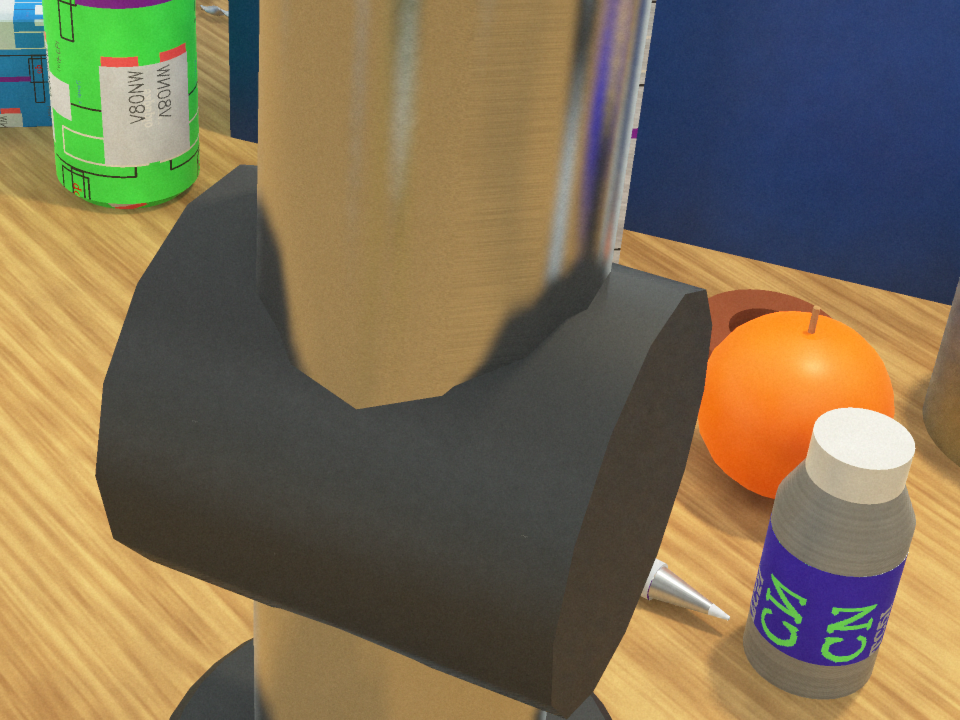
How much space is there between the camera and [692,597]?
0.535 metres

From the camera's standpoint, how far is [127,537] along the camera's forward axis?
36.2cm

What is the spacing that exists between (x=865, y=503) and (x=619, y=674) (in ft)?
0.324

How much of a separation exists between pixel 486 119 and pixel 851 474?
0.737 ft

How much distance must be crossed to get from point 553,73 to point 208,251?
3.72 inches

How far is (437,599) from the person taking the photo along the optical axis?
1.066 feet

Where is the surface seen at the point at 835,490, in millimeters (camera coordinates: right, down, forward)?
(104, 38, 477)

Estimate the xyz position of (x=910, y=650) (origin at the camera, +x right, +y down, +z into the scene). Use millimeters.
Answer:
(142, 96, 535)

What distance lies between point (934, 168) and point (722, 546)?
8.40 inches

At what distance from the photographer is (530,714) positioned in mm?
396

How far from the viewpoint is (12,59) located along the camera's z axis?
2.513ft

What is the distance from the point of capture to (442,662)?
0.340 meters

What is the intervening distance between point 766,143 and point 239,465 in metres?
0.425

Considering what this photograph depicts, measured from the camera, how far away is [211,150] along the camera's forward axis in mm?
782

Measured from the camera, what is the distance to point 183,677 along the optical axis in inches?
19.75

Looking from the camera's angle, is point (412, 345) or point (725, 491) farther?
point (725, 491)

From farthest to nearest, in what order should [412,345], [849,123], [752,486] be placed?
[849,123]
[752,486]
[412,345]

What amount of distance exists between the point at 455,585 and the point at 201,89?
562mm

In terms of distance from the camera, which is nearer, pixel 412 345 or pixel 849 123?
pixel 412 345

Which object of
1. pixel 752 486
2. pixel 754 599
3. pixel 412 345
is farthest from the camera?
pixel 752 486

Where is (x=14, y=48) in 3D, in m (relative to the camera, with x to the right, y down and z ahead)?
(-0.219, -0.146, 0.763)

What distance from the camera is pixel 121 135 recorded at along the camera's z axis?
70.3cm

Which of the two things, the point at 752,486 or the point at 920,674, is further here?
the point at 752,486
